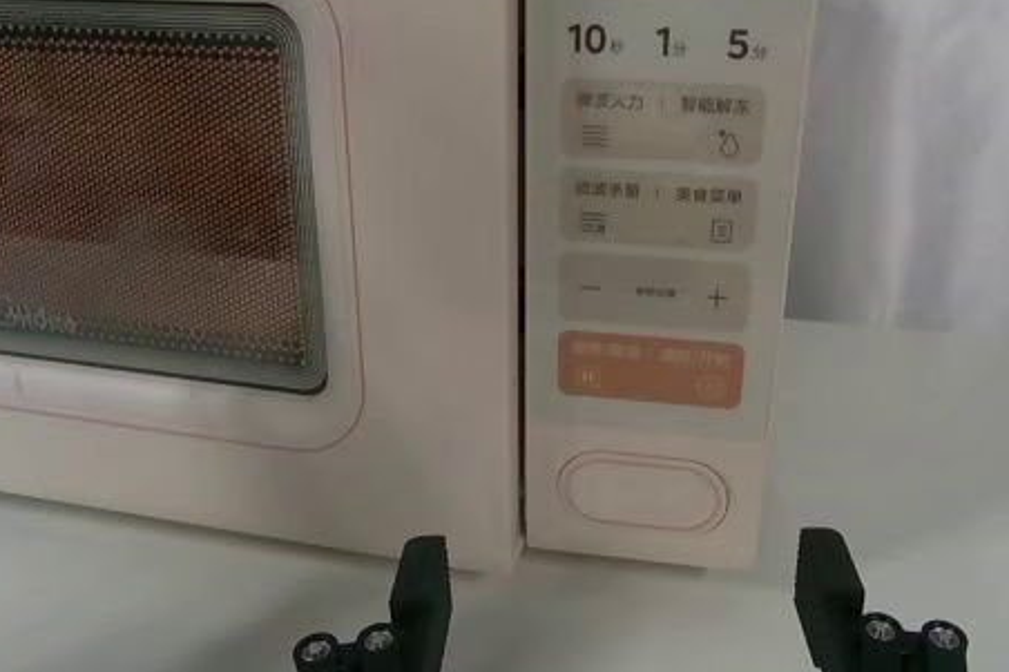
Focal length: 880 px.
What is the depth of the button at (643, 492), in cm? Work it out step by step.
Real size ~ 5.7 cm
Endpoints: (558, 483), (727, 501)
Size in pixels = sqrt((727 - 558)**2 + (501 - 483)**2) = 170 px
Distance from the camera = focal length * real size / size in pixels = 880 * 5.7 / 170 = 29.5 cm
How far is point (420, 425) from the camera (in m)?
0.301
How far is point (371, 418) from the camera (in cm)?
30.3
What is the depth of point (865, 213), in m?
0.605
